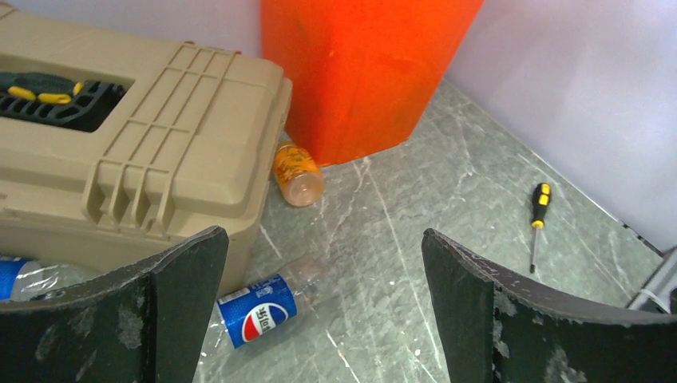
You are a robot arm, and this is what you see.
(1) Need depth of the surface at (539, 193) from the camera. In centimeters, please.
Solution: 63.1cm.
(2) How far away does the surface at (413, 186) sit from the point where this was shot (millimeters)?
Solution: 614mm.
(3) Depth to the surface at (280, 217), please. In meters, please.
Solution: 0.519m.
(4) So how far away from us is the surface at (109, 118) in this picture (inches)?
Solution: 11.3in.
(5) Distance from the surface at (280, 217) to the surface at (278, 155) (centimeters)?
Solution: 9.4cm.
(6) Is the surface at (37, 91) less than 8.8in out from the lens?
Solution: No.
